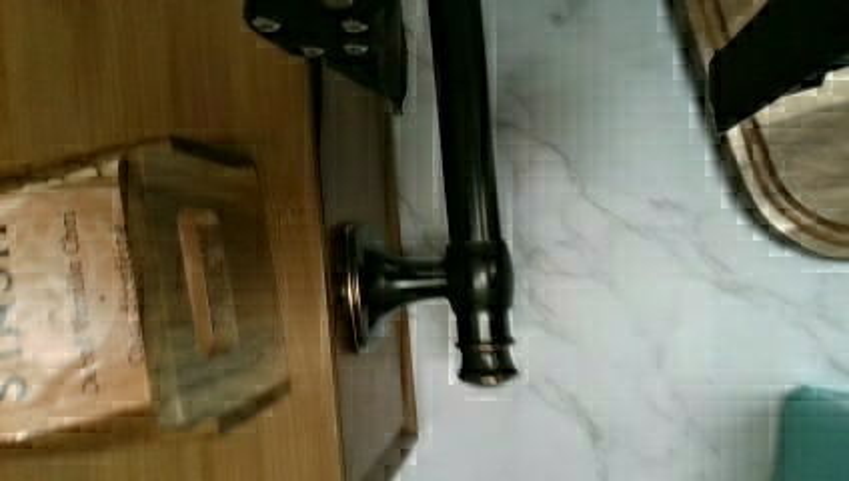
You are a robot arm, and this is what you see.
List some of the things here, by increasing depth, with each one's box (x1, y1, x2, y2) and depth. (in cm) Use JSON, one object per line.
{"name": "black metal towel bar", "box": [246, 0, 517, 385], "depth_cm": 24.2}
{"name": "round wooden tray", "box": [673, 0, 849, 259], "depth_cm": 28.6}

